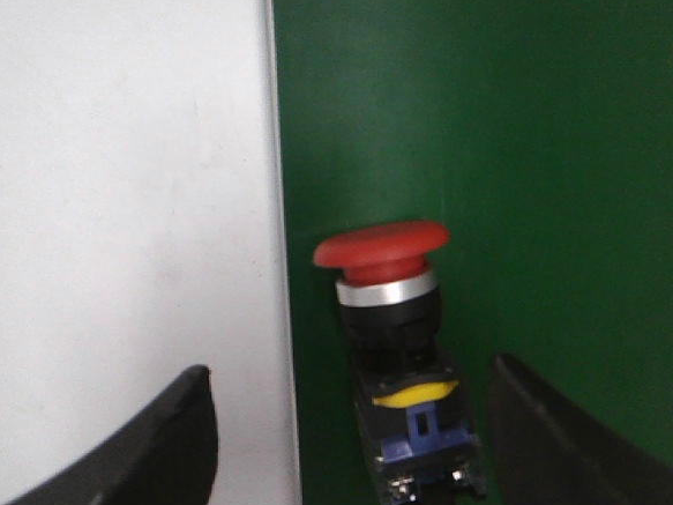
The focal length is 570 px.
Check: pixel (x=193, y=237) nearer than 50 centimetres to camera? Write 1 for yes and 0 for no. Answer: 1
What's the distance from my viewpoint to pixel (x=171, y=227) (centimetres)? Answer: I'd say 24.5 centimetres.
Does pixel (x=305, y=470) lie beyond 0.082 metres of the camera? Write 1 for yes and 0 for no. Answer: 1
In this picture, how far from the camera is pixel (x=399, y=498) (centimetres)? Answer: 15.5 centimetres from the camera.
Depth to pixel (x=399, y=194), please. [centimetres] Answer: It's roughly 18.2 centimetres from the lens.
